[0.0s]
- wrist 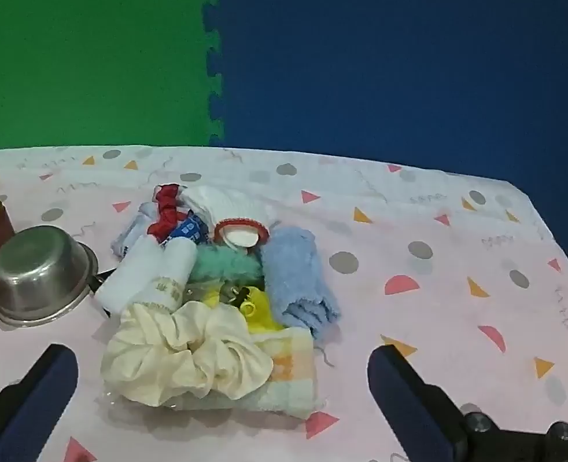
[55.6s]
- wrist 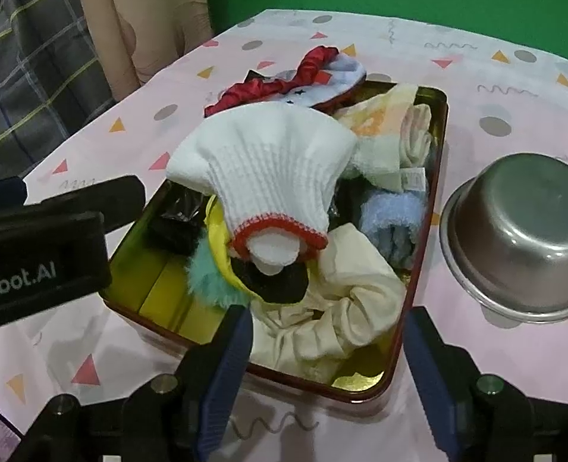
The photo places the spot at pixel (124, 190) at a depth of 135 mm.
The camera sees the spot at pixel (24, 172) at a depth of 688 mm.
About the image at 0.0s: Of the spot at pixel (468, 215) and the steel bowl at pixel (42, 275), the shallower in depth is the steel bowl at pixel (42, 275).
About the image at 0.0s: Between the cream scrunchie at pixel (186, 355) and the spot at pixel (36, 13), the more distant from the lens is the spot at pixel (36, 13).
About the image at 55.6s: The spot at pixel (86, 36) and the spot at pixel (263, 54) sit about 540 mm from each other.
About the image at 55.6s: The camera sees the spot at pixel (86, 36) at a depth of 682 mm.
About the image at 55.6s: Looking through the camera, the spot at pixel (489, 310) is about 193 mm away.
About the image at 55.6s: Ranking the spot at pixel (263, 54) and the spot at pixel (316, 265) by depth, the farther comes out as the spot at pixel (263, 54).
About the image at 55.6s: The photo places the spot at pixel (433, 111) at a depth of 251 mm.
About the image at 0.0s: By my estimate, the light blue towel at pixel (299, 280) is 268 mm from the camera.
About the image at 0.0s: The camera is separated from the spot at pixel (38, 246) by 290 mm.
